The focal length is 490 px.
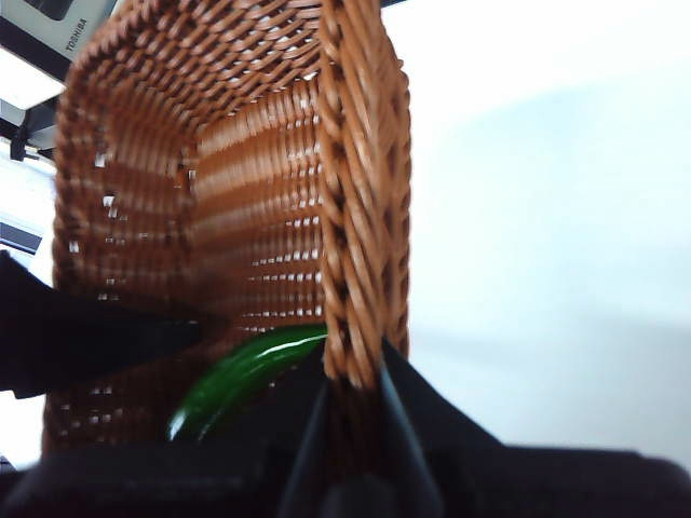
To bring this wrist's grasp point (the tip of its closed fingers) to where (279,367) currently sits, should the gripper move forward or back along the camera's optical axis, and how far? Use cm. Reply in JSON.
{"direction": "forward", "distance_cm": 3.9}

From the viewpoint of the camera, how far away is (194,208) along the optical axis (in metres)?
0.262

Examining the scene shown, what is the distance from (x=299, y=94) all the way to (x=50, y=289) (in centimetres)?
13.2

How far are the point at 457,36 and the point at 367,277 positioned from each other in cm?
37.2

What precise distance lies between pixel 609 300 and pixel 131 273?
252 millimetres

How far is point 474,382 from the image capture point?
11.69 inches

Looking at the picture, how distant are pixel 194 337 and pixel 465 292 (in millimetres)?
176

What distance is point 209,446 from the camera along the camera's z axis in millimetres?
58

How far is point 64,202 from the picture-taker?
0.227m

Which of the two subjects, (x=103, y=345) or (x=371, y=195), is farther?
(x=103, y=345)

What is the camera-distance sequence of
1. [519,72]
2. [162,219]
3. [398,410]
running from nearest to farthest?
1. [398,410]
2. [162,219]
3. [519,72]

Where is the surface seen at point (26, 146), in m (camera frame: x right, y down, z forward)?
(-0.511, -0.174, 0.761)

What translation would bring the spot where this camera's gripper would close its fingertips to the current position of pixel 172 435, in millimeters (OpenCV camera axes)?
(-66, 39, 44)

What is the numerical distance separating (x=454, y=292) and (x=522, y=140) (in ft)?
0.382

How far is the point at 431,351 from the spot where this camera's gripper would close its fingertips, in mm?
198

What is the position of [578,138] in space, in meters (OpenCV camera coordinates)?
(0.144, -0.077, 0.314)

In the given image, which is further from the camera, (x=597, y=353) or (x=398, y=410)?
(x=597, y=353)

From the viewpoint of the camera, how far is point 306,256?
21.0 cm

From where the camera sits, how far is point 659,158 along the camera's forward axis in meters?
0.279

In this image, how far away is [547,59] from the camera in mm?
351

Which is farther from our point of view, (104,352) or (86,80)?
(86,80)

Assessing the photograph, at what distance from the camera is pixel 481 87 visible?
37.8 cm

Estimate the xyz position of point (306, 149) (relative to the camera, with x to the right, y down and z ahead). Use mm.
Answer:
(-22, -49, 218)

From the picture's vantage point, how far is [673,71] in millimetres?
292

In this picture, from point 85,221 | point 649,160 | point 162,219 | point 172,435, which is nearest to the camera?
point 172,435

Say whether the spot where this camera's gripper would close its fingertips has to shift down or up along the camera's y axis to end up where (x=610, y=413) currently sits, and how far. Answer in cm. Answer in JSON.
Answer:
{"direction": "down", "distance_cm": 5.4}

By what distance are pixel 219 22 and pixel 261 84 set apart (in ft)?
0.117
